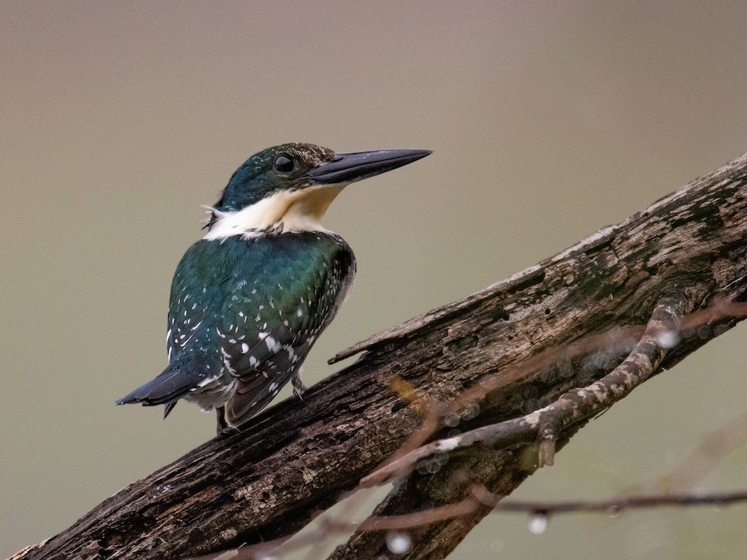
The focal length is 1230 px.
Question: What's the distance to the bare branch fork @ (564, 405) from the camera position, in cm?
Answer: 43.8 cm

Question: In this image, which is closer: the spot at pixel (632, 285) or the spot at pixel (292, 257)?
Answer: the spot at pixel (632, 285)

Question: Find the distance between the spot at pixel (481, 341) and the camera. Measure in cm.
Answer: 54.6 cm

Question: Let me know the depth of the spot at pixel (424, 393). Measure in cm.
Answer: 54.6 cm

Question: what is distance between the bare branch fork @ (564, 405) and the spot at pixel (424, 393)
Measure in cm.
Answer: 11.7 cm

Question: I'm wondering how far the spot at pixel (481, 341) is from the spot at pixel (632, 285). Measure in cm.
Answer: 7.0 cm

